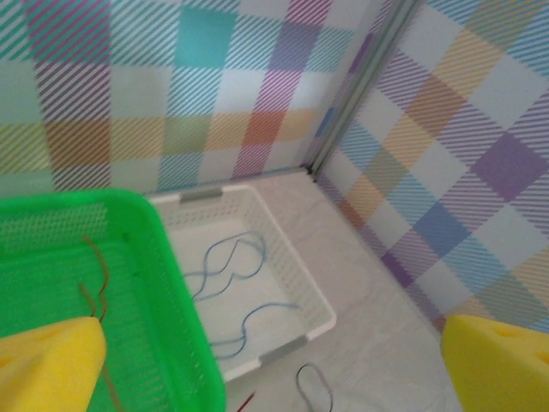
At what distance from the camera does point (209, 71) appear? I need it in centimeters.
Estimated at 54.1 cm.
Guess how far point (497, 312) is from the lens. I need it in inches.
Around 24.6 in.
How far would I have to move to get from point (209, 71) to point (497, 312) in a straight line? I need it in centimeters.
Best guess: 67.4 cm.
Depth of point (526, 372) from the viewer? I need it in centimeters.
Approximately 6.5 cm.
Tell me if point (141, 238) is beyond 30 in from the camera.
no
